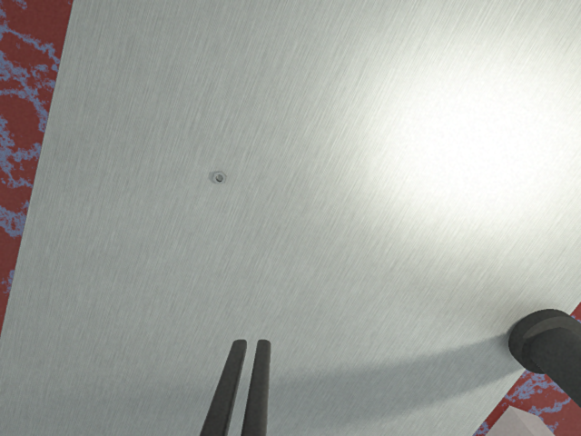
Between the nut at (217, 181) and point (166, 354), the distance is 252 millimetres.
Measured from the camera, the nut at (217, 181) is 343 millimetres away.
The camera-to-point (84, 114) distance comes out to 327 millimetres.
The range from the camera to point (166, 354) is 416 millimetres.
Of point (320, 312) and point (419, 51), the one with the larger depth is point (320, 312).
